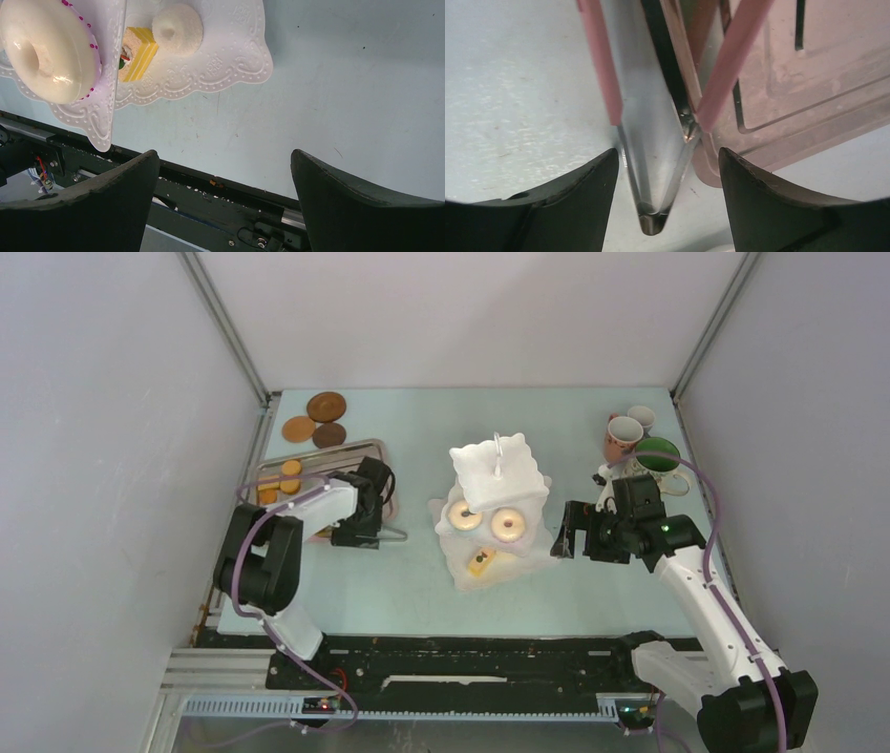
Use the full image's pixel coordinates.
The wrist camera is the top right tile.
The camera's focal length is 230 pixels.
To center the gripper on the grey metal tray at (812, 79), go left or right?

Right

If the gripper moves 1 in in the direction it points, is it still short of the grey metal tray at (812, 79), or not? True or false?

True

